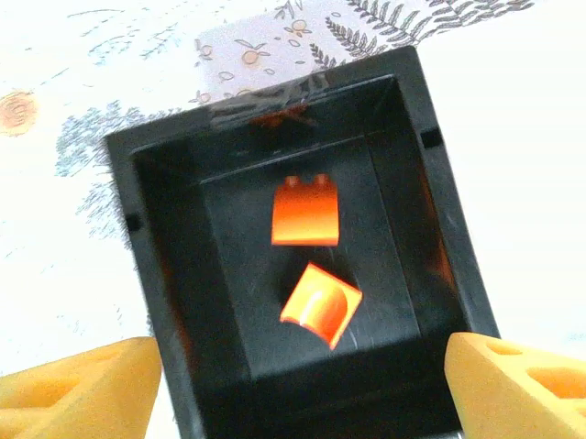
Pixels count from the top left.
Which has the larger distance to the camera, the black bin at x=169, y=275 or the spot at x=47, y=87?

The spot at x=47, y=87

Figure out whether the spot at x=269, y=72 or the spot at x=456, y=301 is nearer the camera.

The spot at x=456, y=301

I'm checking: the spot at x=310, y=414 further than 400 millimetres from the camera?

No

Tell me the distance from the viewpoint to the spot at x=143, y=60. No need to be exact.

214 millimetres

distance from camera to the spot at x=306, y=151? No need to be exact.

202 millimetres

Depth reading at the spot at x=223, y=94? No need to be exact.

210 millimetres

